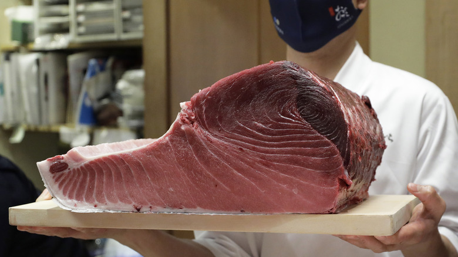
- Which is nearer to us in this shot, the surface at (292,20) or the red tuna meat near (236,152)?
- The nearer one is the red tuna meat near (236,152).
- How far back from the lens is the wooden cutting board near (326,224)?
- Estimated at 1.045 meters.
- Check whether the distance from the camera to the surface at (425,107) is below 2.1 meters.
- yes
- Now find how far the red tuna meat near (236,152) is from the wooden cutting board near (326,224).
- Roughly 0.164 meters in a straight line.
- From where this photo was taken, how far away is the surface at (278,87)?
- 1.088 meters from the camera.
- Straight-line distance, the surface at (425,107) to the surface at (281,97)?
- Around 0.468 meters, point to point.
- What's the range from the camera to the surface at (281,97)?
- It's roughly 1.091 meters from the lens.
